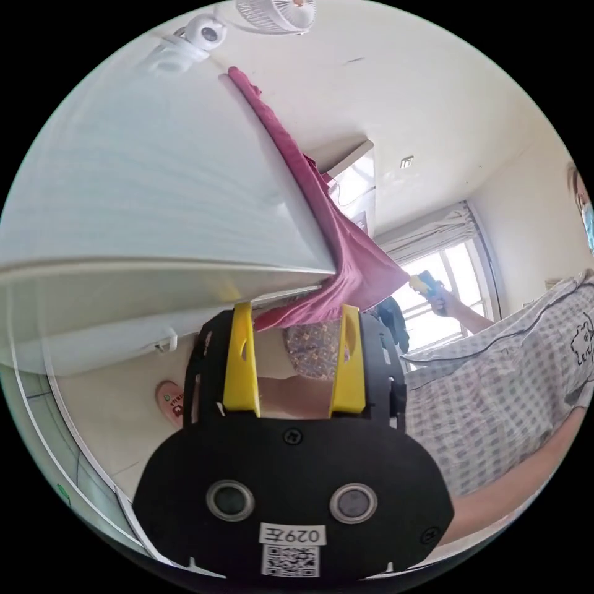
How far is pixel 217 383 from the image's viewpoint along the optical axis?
0.066 metres

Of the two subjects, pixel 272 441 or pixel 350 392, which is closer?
pixel 272 441

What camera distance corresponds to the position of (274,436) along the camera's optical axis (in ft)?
0.150

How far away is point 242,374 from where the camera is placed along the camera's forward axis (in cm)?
7.1

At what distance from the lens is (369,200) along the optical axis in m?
1.241

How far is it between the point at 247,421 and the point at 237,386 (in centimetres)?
2.0

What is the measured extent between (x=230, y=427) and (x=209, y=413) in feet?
0.047

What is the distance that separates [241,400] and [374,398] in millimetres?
55

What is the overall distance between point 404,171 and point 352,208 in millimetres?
620

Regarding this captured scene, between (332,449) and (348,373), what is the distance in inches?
1.40

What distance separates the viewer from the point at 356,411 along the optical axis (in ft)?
0.196

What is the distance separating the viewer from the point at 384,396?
6.3 cm

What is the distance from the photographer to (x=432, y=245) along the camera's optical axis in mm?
2002

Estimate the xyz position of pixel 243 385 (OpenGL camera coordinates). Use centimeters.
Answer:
(-2.4, -3.5, -6.6)

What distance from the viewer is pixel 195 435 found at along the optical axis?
42 millimetres

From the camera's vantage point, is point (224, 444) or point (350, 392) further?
point (350, 392)

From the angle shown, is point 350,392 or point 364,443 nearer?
point 364,443

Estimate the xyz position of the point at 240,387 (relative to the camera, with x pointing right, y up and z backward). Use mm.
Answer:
(-26, -36, -66)

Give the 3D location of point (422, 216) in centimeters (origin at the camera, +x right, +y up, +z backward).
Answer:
(171.9, 120.9, -191.1)

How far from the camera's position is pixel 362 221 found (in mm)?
1460

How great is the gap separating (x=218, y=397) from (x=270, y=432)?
0.095ft
